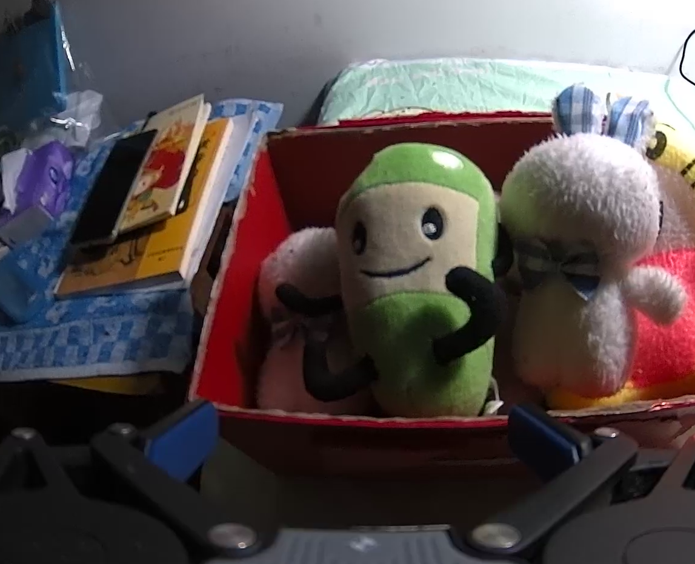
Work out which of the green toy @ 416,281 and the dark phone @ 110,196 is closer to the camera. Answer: The green toy.
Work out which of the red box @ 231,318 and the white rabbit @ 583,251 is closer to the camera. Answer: The white rabbit.
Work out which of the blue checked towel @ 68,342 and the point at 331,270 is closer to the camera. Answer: The point at 331,270.
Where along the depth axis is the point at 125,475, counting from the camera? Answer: 7.3 centimeters.
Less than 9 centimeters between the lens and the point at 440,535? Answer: Yes.
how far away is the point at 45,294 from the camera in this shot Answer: 44.5 centimeters.
